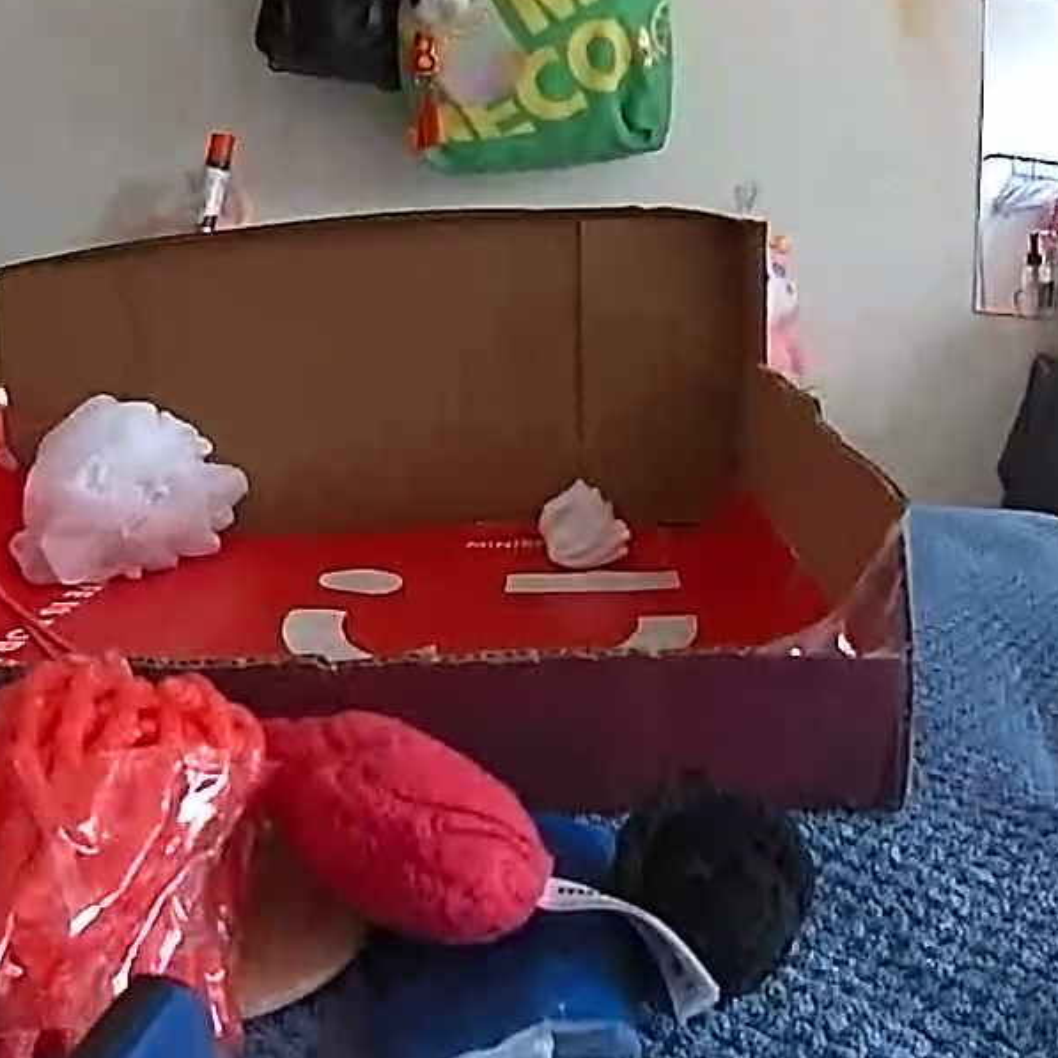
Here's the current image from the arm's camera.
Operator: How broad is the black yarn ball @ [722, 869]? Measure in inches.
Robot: 1.5
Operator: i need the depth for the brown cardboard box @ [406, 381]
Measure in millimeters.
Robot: 451
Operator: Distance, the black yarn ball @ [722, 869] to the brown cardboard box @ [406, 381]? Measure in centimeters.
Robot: 33.6
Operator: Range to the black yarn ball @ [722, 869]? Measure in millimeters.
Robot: 181
